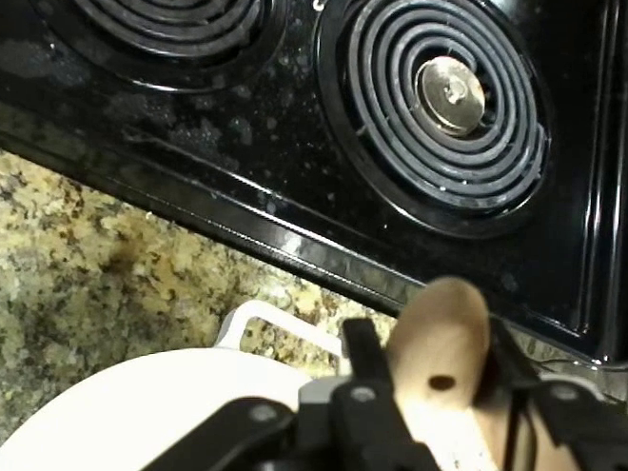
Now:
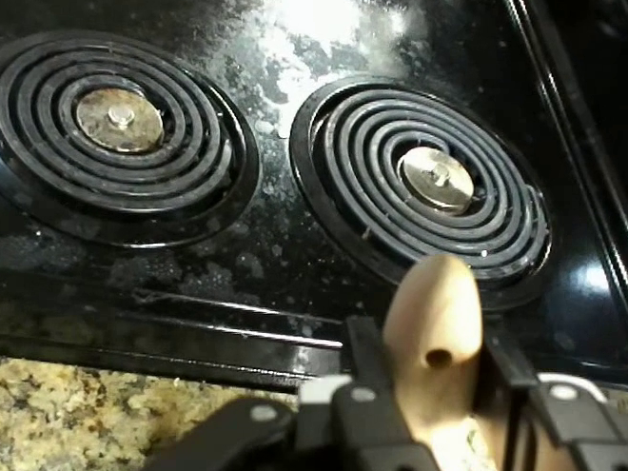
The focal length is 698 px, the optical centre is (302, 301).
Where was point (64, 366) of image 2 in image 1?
[52, 172]
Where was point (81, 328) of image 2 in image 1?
[75, 142]
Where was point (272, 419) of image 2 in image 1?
on the gripper
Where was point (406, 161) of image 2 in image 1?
[428, 68]
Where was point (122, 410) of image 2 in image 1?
[93, 226]
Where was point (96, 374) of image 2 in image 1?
[79, 188]
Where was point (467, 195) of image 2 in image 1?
[475, 119]
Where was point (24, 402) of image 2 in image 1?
[9, 195]
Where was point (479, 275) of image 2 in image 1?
[452, 201]
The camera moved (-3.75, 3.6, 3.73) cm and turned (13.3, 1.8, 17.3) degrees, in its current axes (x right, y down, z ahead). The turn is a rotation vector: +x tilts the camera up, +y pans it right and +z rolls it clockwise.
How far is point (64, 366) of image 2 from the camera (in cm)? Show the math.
Same point in image 1: (52, 172)
Lens distortion: small
Corrected for the turn = (52, 172) rotated by (-13.3, -1.8, -17.3) degrees = (25, 416)
Parallax in y = 416 - 366 = 50 px
Pixels from centre = 416 - 301 = 115 px
Depth = (focal length * move down - pixels from centre * move ahead) / parallax = (698 * 3.6 - 115 * 3.73) / 50 = (2512.8 - 428.95) / 50 = 2083.85 / 50 = 41.7 cm
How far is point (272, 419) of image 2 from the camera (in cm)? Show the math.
Same point in image 1: it moves with the camera, so can't triangulate
Depth by eye: about 11.7 cm
